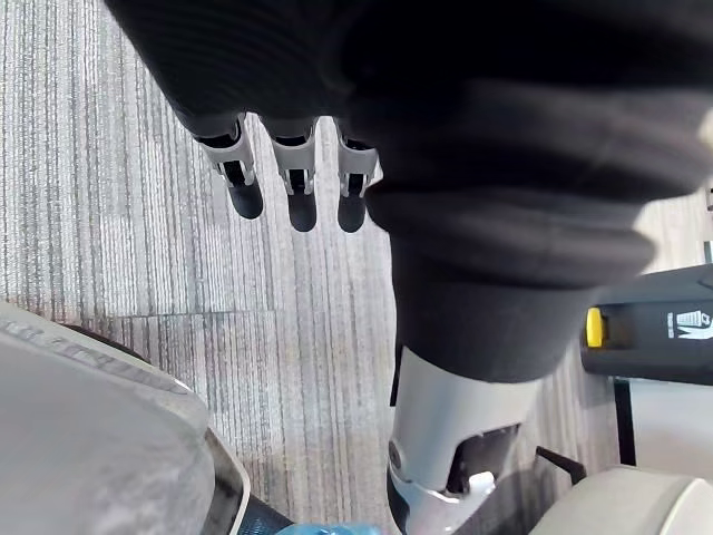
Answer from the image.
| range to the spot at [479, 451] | 81 mm. |
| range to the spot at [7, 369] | 227 mm. |
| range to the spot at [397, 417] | 89 mm. |
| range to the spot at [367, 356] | 515 mm. |
